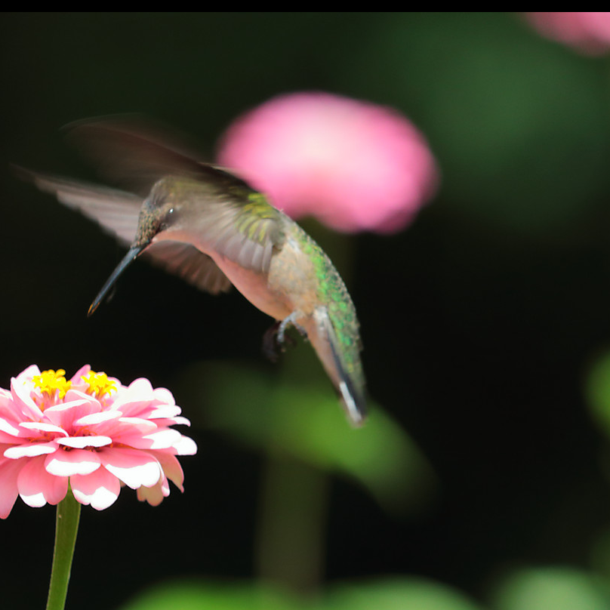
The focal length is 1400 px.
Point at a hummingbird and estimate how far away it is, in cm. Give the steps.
Position in the image: (214, 241)
Edges: (67, 130), (360, 348)
Size in pixels = √((360 − 67)² + (348 − 130)²) = 365 px
Physical size ≈ 7.7 cm
Distance = focal length × physical size / size in pixels = 1400 × 7.7 / 365 = 29.5 cm
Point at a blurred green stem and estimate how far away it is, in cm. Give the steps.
Position in the image: (298, 477)
Edges: (284, 583), (327, 230)
Size in pixels = √((327 − 284)² + (583 − 230)²) = 356 px
Physical size ≈ 11.7 cm
Distance = focal length × physical size / size in pixels = 1400 × 11.7 / 356 = 46.0 cm
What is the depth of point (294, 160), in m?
0.44
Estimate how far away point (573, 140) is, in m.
0.59
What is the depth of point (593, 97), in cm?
59.3
